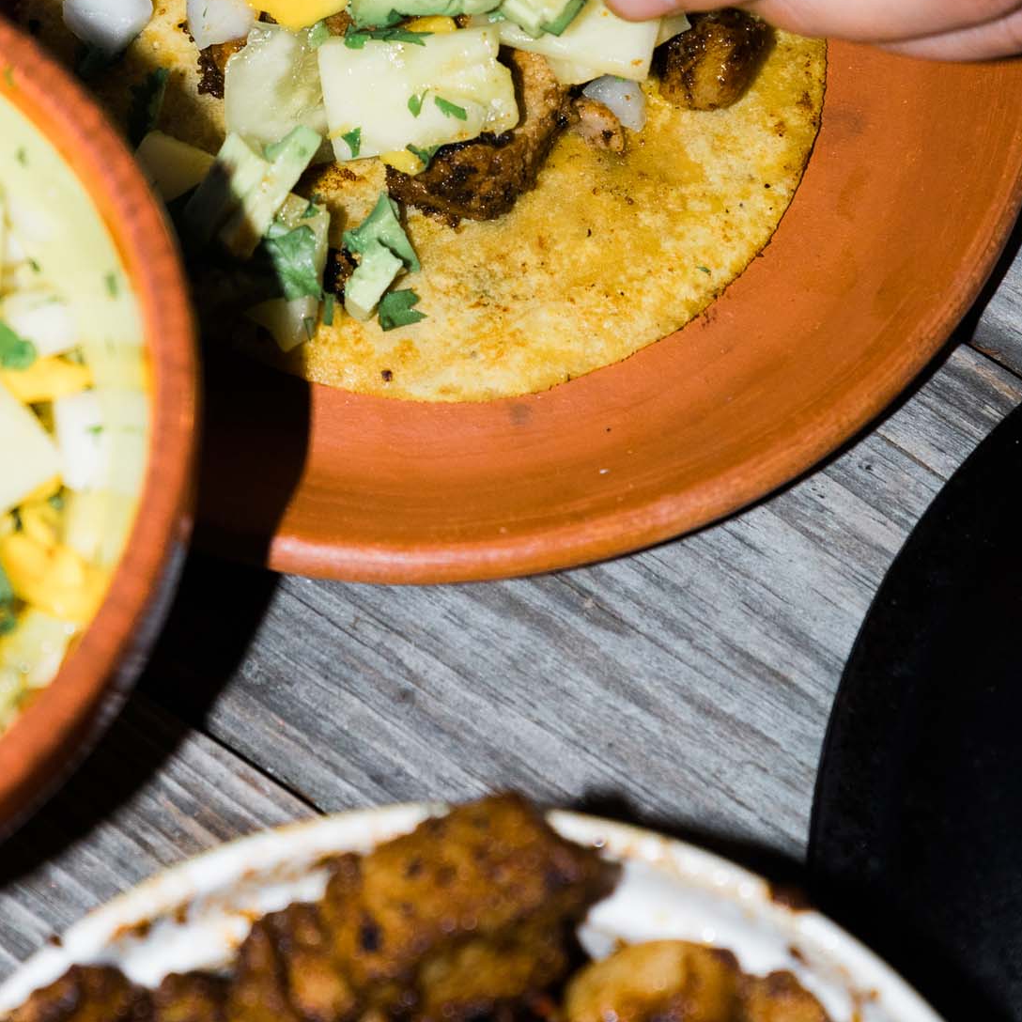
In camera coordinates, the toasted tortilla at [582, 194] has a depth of 49.0 cm.
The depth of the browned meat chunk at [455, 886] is 37.7 cm.
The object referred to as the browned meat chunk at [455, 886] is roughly 4.0 cm long.
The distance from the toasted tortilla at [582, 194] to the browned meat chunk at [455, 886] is 15.8 cm.
